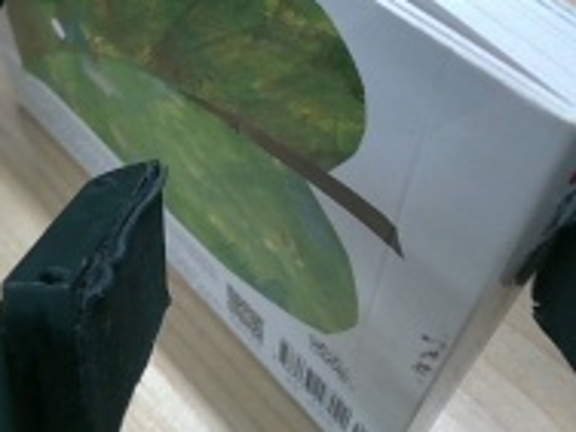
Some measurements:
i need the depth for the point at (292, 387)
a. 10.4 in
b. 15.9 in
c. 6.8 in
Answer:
c
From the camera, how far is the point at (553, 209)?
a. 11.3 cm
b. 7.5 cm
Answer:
b
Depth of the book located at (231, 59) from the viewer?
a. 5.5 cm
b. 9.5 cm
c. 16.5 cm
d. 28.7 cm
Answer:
b
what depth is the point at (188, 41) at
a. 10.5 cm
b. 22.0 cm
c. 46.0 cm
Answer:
a
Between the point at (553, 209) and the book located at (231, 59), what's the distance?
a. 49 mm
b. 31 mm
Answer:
a
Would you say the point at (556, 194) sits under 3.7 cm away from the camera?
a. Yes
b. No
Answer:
b
